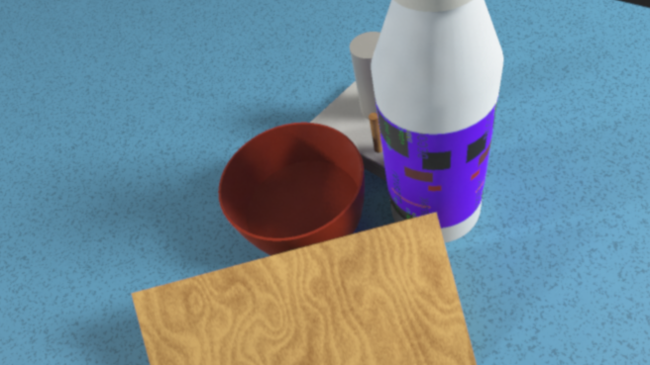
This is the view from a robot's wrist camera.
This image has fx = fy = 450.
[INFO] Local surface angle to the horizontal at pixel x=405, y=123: 90 deg
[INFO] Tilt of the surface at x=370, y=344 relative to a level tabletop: 33 deg
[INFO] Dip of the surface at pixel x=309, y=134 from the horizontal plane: 85 deg
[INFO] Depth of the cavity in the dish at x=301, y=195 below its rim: 0.03 metres
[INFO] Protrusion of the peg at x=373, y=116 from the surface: 0.03 metres
